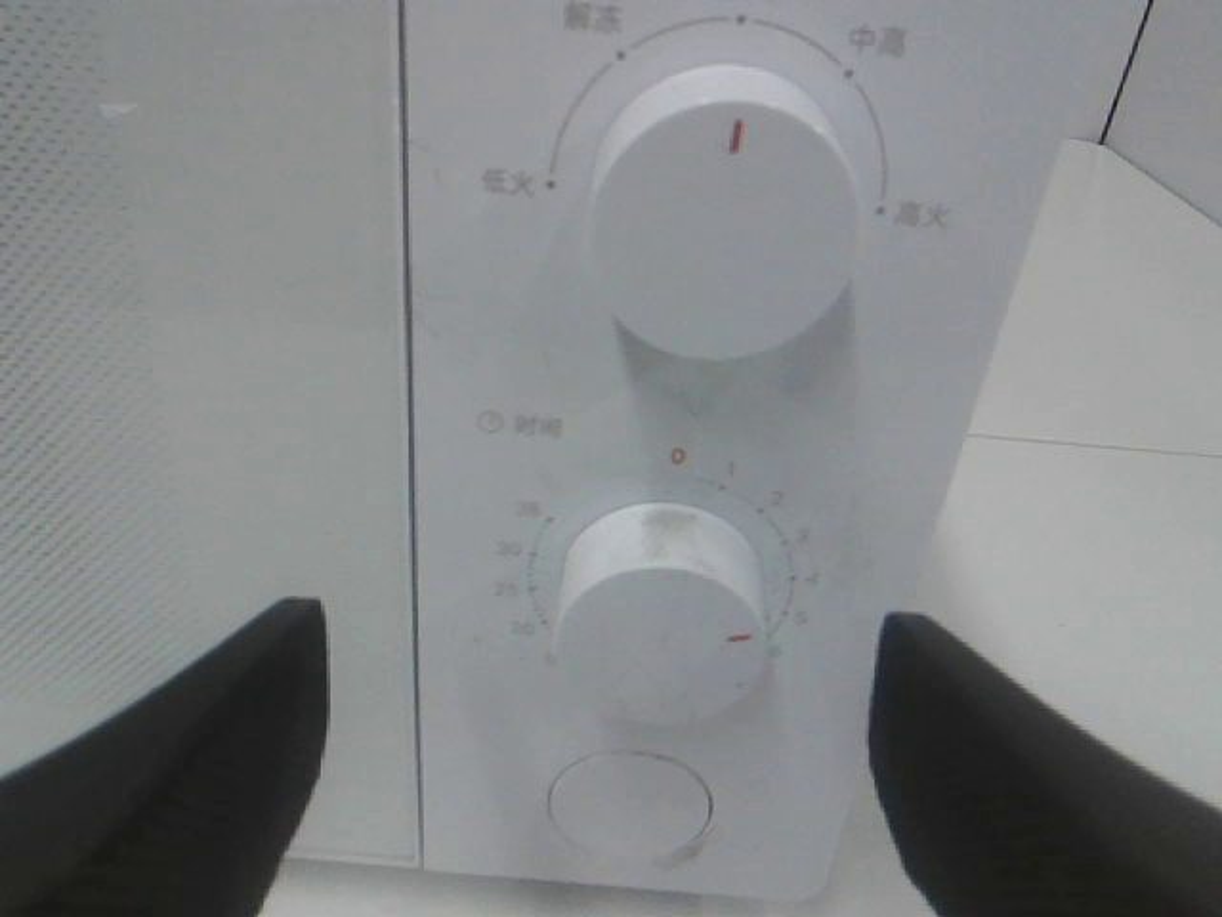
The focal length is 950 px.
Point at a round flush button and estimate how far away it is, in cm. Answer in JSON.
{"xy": [621, 803], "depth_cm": 20.5}
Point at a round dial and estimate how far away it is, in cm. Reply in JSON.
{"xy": [659, 640], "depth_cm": 16.1}
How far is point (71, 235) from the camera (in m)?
0.15
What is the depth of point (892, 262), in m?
0.14
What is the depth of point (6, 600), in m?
0.19
